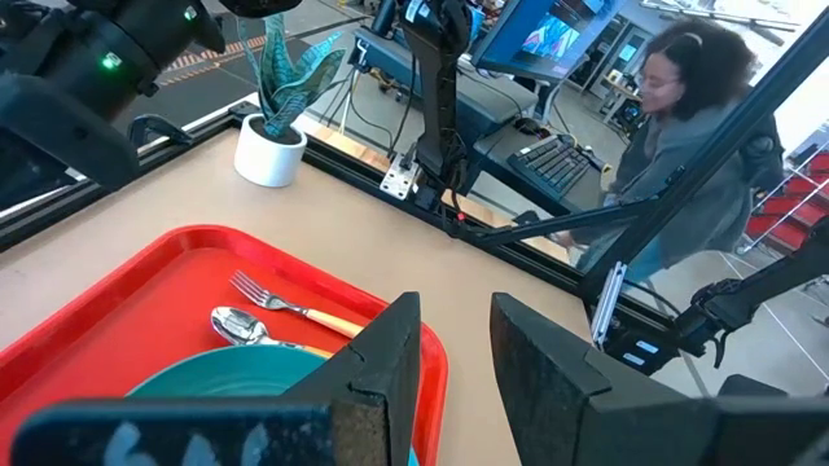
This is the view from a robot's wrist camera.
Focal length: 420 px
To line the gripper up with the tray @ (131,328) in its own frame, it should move 299 mm left and 171 mm down.
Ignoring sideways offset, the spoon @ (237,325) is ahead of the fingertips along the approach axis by 302 mm.
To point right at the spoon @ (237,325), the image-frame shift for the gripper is down.
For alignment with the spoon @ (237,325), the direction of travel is left.
